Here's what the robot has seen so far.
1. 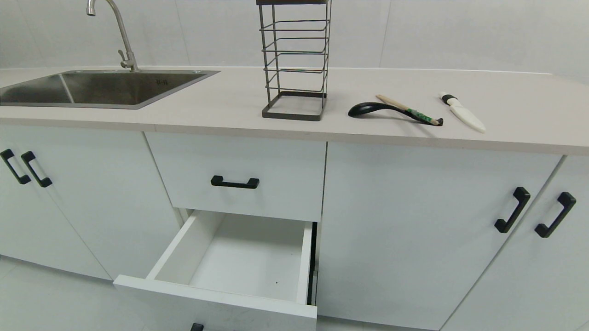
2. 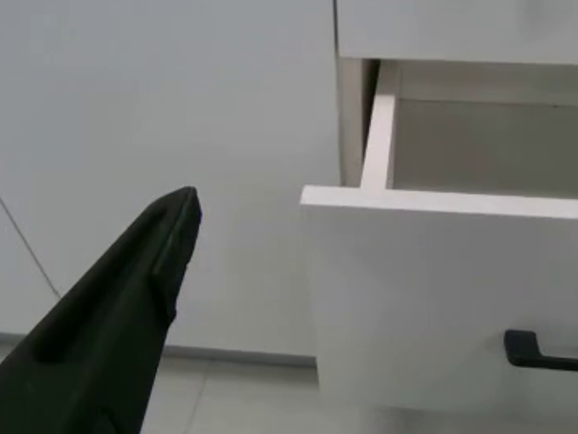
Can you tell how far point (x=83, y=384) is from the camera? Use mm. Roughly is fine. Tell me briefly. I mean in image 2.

About 80 millimeters from the camera.

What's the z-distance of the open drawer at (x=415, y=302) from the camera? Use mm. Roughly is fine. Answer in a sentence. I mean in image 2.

That's 344 millimeters.

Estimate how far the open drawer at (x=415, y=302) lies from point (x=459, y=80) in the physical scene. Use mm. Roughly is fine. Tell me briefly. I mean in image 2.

About 435 millimeters, straight-line.

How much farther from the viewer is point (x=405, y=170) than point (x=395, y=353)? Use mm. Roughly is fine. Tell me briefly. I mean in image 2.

Just about 222 millimeters.

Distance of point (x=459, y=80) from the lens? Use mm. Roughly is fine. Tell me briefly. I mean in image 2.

About 681 millimeters.

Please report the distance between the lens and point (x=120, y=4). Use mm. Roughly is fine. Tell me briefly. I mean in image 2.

Looks like 461 millimeters.

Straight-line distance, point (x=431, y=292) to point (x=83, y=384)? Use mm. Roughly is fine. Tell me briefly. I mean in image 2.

About 283 millimeters apart.

